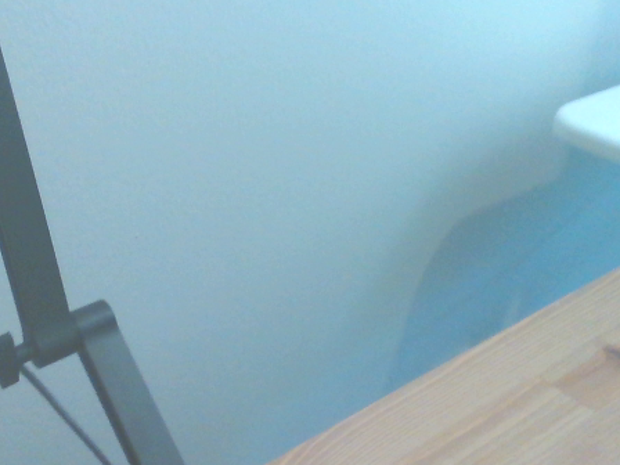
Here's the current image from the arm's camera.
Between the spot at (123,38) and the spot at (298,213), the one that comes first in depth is the spot at (123,38).
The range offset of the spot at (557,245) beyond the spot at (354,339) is 24cm.
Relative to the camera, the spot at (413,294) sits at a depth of 111cm.
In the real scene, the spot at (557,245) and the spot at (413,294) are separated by 31cm, point to point.
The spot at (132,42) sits 68cm from the camera.
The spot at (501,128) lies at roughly 108cm from the camera.
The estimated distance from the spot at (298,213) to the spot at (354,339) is 24cm.
